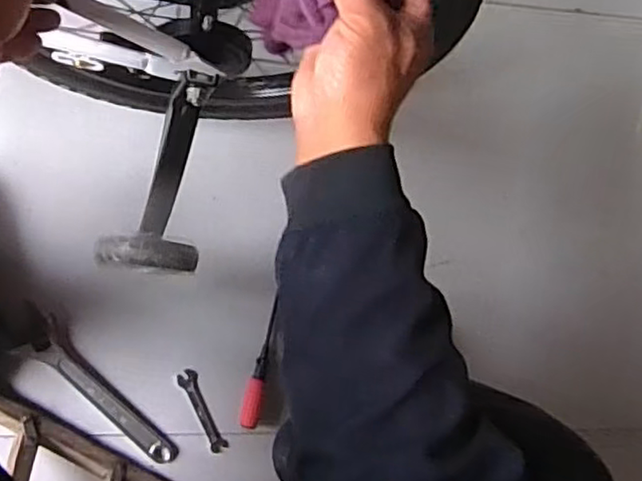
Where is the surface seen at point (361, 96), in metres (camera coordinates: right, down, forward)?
(0.022, -0.089, 0.399)

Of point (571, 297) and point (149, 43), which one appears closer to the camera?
point (149, 43)

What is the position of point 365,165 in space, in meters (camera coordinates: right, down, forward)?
(0.025, -0.047, 0.405)

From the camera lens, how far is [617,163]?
3.375 ft

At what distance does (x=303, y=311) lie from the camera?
40.5 centimetres

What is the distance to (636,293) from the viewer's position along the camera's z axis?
3.564 feet

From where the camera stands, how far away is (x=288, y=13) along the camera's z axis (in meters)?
0.451

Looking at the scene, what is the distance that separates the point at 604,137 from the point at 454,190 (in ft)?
0.719

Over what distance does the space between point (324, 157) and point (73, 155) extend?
46.8 centimetres

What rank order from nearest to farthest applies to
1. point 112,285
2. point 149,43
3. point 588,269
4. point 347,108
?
point 347,108 < point 149,43 < point 112,285 < point 588,269

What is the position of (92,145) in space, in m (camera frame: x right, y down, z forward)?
(-0.283, -0.117, 0.750)

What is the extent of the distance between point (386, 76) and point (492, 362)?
0.727 meters

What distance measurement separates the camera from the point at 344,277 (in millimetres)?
396

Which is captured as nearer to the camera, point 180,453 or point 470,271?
point 180,453

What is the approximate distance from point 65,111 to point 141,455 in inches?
17.90

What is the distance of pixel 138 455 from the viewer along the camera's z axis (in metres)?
0.813

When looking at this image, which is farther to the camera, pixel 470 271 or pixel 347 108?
pixel 470 271

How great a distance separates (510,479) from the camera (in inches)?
15.36

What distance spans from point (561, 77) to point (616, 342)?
421mm

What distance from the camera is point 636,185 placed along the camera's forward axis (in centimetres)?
104.3

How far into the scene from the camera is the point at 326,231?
0.399m

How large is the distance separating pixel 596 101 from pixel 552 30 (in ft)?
0.410

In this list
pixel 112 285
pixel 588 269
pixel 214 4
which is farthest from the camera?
pixel 588 269
